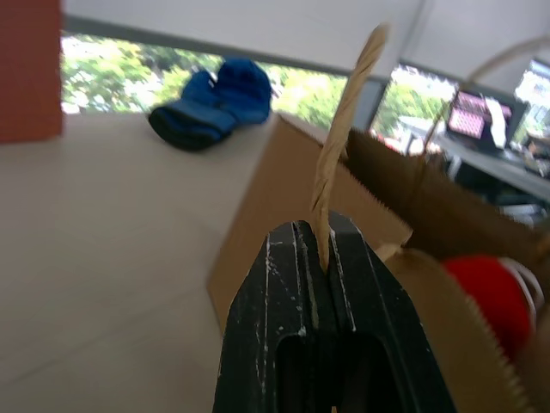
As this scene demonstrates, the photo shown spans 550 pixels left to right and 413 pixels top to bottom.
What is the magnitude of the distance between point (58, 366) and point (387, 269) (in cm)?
19.9

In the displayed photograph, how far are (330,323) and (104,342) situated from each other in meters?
0.194

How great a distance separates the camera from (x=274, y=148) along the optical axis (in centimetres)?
21.5

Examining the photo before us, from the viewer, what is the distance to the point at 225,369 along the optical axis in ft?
0.181

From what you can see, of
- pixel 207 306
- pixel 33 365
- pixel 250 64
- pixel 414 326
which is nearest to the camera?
pixel 414 326

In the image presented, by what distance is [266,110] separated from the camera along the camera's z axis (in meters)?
0.638

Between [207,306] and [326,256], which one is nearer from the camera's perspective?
[326,256]

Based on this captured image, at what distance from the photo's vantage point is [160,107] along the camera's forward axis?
498 millimetres

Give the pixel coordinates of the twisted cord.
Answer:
(333, 146)

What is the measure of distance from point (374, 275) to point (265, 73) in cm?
61.1

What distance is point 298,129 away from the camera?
19.8 cm

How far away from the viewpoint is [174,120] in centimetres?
48.2

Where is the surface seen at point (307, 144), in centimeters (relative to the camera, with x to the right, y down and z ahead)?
(1.6, -3.3, 18.3)

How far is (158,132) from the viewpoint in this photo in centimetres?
49.7

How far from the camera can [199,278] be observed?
0.271 meters

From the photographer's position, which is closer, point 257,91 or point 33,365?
point 33,365

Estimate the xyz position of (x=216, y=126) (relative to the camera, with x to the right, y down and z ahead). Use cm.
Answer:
(-8.6, -11.0, 47.9)

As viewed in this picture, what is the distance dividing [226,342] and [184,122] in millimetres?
466
